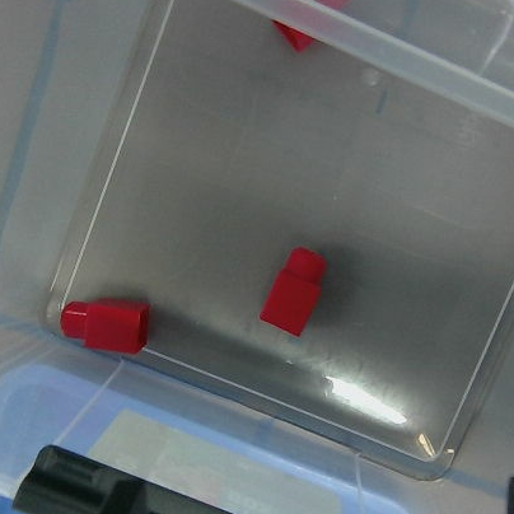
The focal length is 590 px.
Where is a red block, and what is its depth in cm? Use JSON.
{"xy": [112, 325], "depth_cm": 40.7}
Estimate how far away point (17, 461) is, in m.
0.290
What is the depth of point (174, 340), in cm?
44.2
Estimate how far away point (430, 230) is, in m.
0.434
